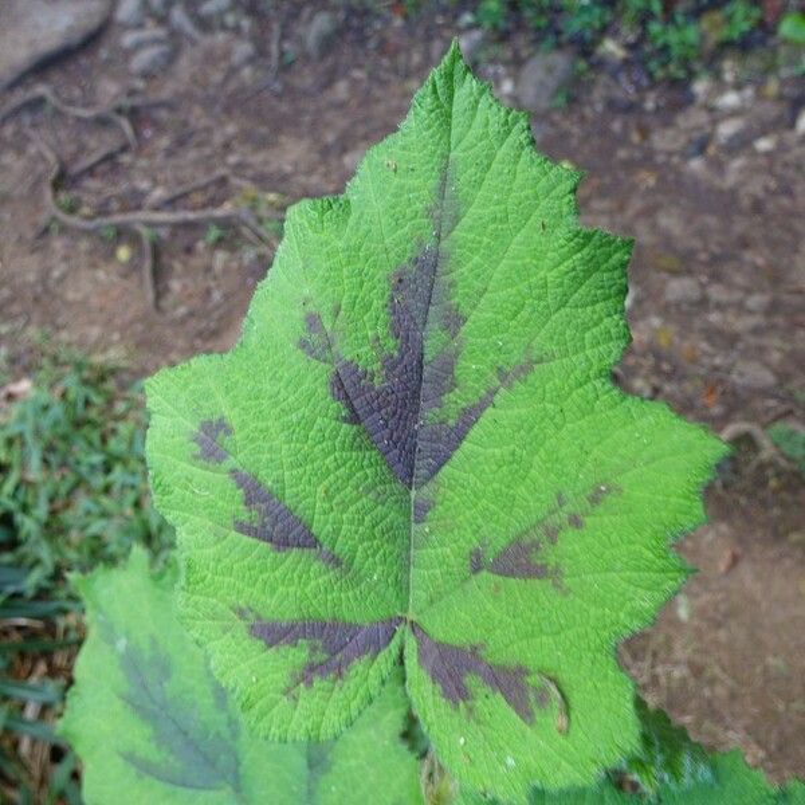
Q: Can you tell how far the small stone at 544,79 is from the camera, in m?
A: 2.64
Q: Can you tell how far point 545,243 is from the camera, in m?
A: 0.78
Q: Can you tell how far the tree root at 146,218 is from the camera, in m?
A: 2.63
